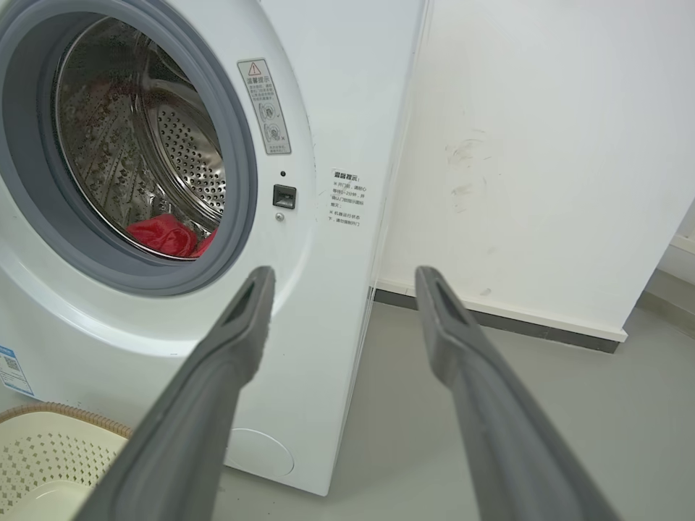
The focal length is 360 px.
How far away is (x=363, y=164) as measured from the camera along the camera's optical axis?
0.306 metres

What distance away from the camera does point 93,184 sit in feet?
2.113

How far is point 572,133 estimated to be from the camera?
788 mm

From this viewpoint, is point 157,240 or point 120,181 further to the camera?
point 120,181

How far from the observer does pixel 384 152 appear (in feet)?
0.977

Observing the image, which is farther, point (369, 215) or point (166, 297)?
point (166, 297)

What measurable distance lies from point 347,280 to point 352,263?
20 mm

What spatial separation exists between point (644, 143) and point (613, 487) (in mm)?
694

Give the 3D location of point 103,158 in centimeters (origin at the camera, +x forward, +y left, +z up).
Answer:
(67.7, 47.7, 20.0)

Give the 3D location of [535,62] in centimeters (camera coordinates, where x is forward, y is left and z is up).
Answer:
(74.6, -39.5, 41.7)

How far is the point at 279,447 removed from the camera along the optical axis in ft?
1.669

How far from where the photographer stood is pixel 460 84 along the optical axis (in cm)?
79.2

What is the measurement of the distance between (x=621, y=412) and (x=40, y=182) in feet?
3.814

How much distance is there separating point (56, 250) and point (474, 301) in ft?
3.036

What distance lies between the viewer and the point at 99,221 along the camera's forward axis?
52.3cm

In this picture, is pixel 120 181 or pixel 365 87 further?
pixel 120 181

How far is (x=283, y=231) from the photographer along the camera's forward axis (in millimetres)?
371

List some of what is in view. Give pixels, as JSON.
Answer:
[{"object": "grey ring", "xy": [48, 216]}]
